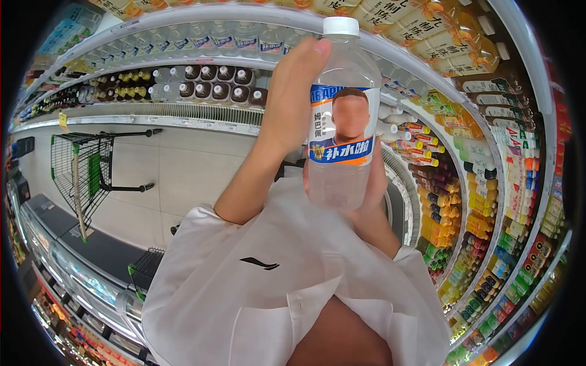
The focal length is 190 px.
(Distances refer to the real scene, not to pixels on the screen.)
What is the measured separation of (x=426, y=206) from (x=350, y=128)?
4.464ft

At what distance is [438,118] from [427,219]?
911 mm

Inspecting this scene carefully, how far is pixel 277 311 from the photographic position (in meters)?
0.140

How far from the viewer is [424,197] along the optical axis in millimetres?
1084

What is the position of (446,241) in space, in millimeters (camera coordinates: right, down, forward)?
(1217, 460, 1039)

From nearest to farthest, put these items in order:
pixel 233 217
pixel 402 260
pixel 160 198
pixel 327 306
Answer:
1. pixel 327 306
2. pixel 233 217
3. pixel 402 260
4. pixel 160 198

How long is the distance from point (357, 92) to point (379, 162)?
0.292 ft

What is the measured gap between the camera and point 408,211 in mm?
1186

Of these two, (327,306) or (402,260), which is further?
(402,260)

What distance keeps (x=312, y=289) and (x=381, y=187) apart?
13.7cm

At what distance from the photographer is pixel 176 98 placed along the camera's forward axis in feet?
2.231

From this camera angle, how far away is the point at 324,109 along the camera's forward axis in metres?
0.138

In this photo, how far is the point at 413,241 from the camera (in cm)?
130.8

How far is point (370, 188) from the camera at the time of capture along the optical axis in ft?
0.667

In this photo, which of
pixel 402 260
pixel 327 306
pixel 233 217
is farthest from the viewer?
pixel 402 260

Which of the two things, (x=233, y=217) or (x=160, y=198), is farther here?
(x=160, y=198)

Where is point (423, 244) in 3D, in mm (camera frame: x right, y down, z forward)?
(1134, 529, 1250)

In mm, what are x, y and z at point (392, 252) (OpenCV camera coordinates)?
(199, 138, 313)

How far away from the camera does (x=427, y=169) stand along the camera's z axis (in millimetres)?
872

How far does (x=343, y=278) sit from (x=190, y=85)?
0.876 metres

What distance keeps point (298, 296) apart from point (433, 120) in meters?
0.825

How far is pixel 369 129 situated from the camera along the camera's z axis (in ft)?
0.462
